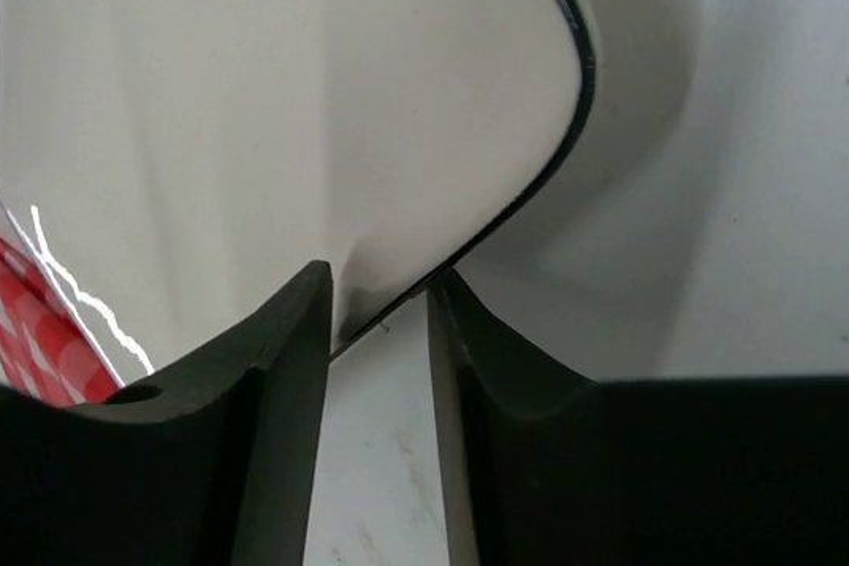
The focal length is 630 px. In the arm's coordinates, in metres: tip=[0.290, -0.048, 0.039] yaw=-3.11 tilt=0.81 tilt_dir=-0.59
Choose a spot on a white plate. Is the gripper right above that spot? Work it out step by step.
White plate: at (282, 49)
Where the gripper would land: (416, 248)
Error right in the picture: about -0.044 m
Error up in the picture: about 0.044 m
Picture right, in the arm's axes = (cos(yaw), sin(yaw)) = (cos(-3.11), sin(-3.11)) = (-1.000, -0.032)
Picture up, in the arm's axes = (-sin(yaw), cos(yaw)) = (0.032, -1.000)
Move = error right * picture right + error up * picture up = -0.044 * (-1.000, -0.032) + 0.044 * (0.032, -1.000) = (0.045, -0.043) m
Target = tip + move = (0.290, -0.048) + (0.045, -0.043) = (0.335, -0.091) m
Distance to move = sqrt(0.045^2 + (-0.043)^2) = 0.062 m
Lined up (within 0.02 m)? 0.062 >= 0.02, so no
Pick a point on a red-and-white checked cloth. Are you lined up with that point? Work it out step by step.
Red-and-white checked cloth: at (46, 359)
Where the gripper would land: (416, 248)
Error right in the picture: about -0.238 m
Error up in the picture: about -0.147 m
Picture right, in the arm's axes = (cos(yaw), sin(yaw)) = (cos(-3.11), sin(-3.11)) = (-1.000, -0.032)
Picture up, in the arm's axes = (-sin(yaw), cos(yaw)) = (0.032, -1.000)
Move = error right * picture right + error up * picture up = -0.238 * (-1.000, -0.032) + (-0.147) * (0.032, -1.000) = (0.233, 0.155) m
Target = tip + move = (0.290, -0.048) + (0.233, 0.155) = (0.523, 0.107) m
Distance to move = sqrt(0.233^2 + 0.155^2) = 0.280 m
Lined up (within 0.02 m)? 0.280 >= 0.02, so no
